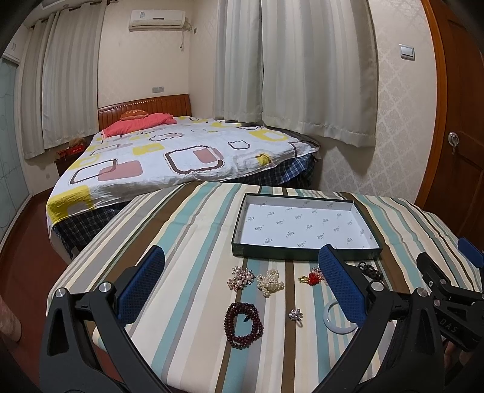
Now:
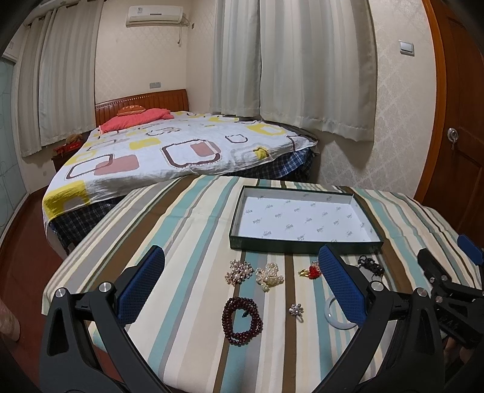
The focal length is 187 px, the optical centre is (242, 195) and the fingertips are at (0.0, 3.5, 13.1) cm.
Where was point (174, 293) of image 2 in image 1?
[177, 299]
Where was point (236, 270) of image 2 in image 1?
[238, 276]
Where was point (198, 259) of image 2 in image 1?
[201, 265]
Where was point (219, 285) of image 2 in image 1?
[221, 291]
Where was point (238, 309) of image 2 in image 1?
[240, 314]
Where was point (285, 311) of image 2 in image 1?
[285, 316]
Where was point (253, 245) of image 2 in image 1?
[255, 252]
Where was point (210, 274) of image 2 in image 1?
[213, 280]
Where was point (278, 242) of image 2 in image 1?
[279, 250]
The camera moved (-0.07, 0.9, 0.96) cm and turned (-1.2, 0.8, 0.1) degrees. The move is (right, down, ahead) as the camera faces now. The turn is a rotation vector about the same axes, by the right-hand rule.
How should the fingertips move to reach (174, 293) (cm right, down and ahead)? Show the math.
In image 1: (177, 299)
Lens distortion: too large to triangulate
Depth by eye ≈ 25.7 cm
Right of the camera ≈ -11.1 cm
Down from the camera ≈ 15.9 cm
Offset = (right, down, depth) − fingertips = (-11.1, 15.9, 25.7) − (0.0, 3.5, 13.1) = (-11.1, 12.4, 12.6) cm
Would closing now pinch that exact spot? no
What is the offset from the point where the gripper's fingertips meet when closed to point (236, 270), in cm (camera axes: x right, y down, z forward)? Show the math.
In image 1: (238, 276)
Lens distortion: small
With the camera's turn undone = (238, 276) rotated by (1.2, -0.8, -0.1) degrees = (236, 271)
Shift in y = 271 − 270 = 1 px, too small to triangulate
Depth by eye ≈ 29.5 cm
Right of the camera ≈ -1.0 cm
Down from the camera ≈ 12.5 cm
Offset = (right, down, depth) − fingertips = (-1.0, 12.5, 29.5) − (0.0, 3.5, 13.1) = (-1.0, 9.0, 16.4) cm
Would closing now pinch that exact spot? no
